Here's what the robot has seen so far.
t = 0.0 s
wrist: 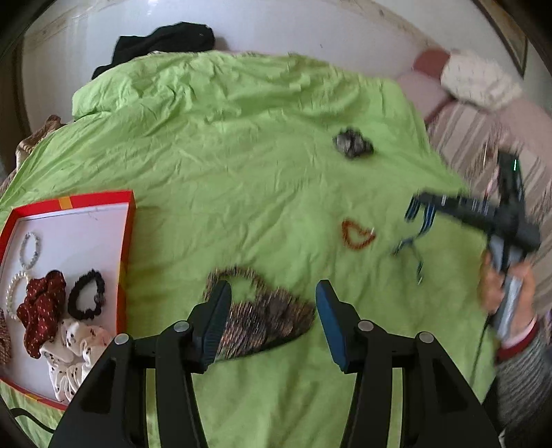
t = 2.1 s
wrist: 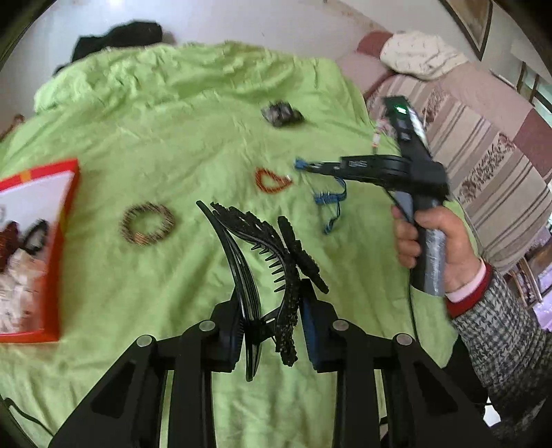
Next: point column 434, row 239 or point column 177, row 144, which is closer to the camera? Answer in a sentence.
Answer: The closer one is point column 434, row 239.
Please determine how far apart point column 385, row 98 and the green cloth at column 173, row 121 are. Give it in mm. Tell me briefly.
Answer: Best guess: 399 millimetres.
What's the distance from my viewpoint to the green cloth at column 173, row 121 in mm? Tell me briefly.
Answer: Around 370 millimetres.
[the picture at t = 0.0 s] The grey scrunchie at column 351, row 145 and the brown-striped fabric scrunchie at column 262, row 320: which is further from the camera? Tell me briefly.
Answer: Looks like the grey scrunchie.
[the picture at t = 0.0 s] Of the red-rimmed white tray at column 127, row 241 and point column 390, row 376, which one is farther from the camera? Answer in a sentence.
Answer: The red-rimmed white tray at column 127, row 241 is more distant.
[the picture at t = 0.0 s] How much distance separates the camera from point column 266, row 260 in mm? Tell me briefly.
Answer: Depth: 238 millimetres.
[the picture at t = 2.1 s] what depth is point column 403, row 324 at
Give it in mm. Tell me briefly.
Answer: Somewhere near 198 millimetres.
